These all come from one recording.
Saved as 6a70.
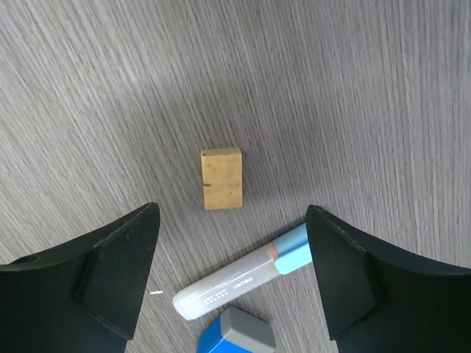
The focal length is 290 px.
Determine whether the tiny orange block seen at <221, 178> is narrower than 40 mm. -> Yes
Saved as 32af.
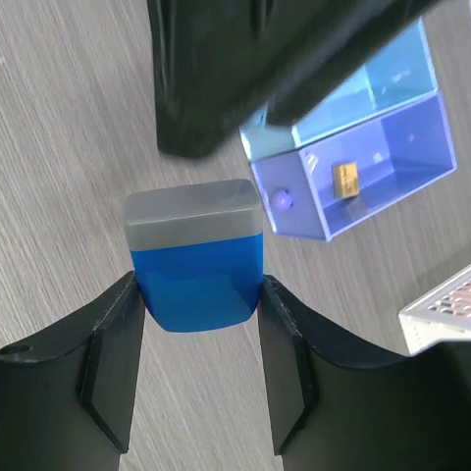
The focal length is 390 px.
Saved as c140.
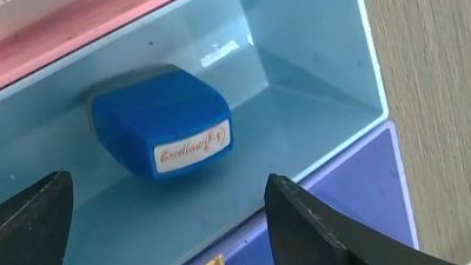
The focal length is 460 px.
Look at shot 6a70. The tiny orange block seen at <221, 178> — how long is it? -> 34 mm
